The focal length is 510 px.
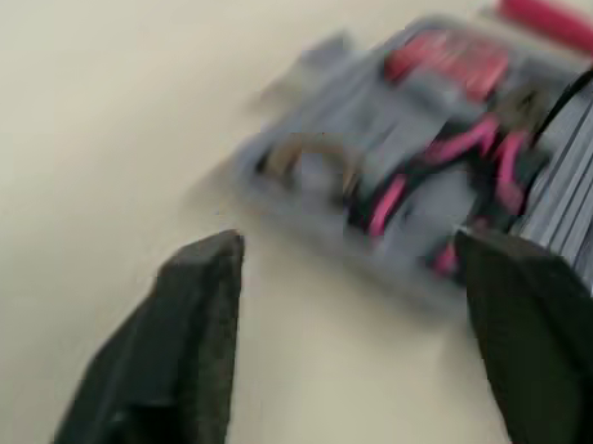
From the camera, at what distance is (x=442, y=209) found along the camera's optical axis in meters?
0.208

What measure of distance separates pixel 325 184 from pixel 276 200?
0.068 ft

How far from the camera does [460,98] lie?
10.16 inches

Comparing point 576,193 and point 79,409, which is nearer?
point 79,409

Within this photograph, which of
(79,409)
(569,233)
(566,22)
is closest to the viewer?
(79,409)

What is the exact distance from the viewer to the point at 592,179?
21.0 cm

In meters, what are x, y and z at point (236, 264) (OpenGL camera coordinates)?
(-0.011, -0.008, -0.095)

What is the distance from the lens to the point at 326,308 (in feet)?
0.607

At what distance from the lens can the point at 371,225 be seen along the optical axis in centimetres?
19.0

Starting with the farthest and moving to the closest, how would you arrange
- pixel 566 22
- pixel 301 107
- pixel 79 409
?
pixel 566 22
pixel 301 107
pixel 79 409

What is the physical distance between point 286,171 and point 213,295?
14.2cm

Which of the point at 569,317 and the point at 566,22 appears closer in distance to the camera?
the point at 569,317

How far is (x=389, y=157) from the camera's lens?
0.216 meters

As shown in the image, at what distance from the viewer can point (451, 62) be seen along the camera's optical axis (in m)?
0.269

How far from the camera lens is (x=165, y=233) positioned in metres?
0.205

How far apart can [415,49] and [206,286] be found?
242mm

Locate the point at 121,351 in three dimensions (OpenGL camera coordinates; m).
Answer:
(-0.022, -0.016, -0.065)

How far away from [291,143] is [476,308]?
13.8 cm

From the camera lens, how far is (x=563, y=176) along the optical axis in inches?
8.29

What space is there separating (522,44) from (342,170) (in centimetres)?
22.0

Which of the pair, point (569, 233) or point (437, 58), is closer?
point (569, 233)

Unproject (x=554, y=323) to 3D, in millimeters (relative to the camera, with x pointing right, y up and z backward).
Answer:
(34, -13, -66)

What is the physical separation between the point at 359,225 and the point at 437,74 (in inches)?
4.72
